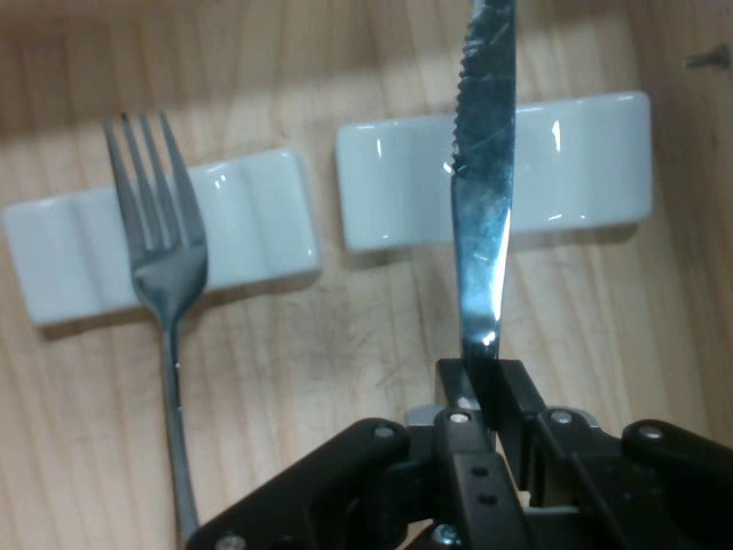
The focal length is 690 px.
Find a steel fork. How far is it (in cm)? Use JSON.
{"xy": [160, 252], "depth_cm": 24.4}
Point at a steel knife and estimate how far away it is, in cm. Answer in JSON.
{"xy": [481, 218], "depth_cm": 17.6}
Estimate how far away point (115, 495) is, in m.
0.264
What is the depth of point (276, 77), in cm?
26.5
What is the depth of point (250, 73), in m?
0.266
